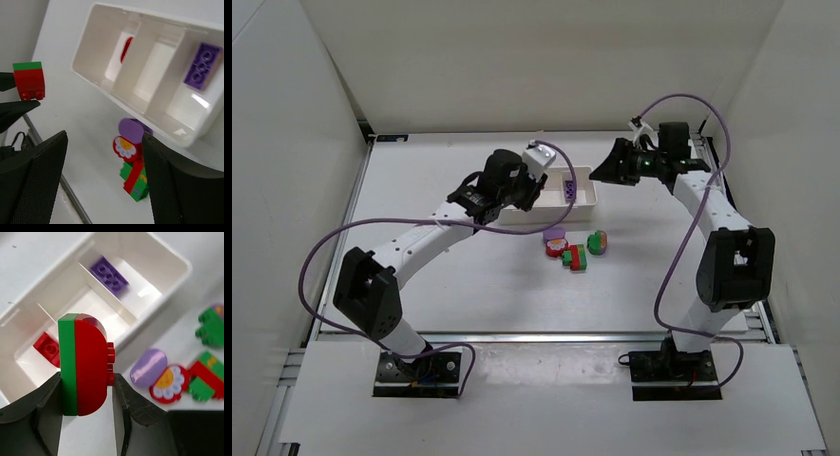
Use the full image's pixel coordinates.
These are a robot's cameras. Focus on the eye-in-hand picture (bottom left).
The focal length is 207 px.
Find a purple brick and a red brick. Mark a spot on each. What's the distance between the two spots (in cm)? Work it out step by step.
Purple brick: at (111, 275), depth ≈ 33.9 cm
Red brick: at (49, 348), depth ≈ 34.3 cm
Offset in the image plane ≈ 15.8 cm
Depth offset = 34.3 - 33.9 = 0.4 cm
Straight-line distance = √(offset in the image plane² + depth offset²) = √(15.8² + 0.4²) = 15.8 cm
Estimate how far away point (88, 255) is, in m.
0.312
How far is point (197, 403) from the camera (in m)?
0.318
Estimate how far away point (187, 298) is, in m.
0.344
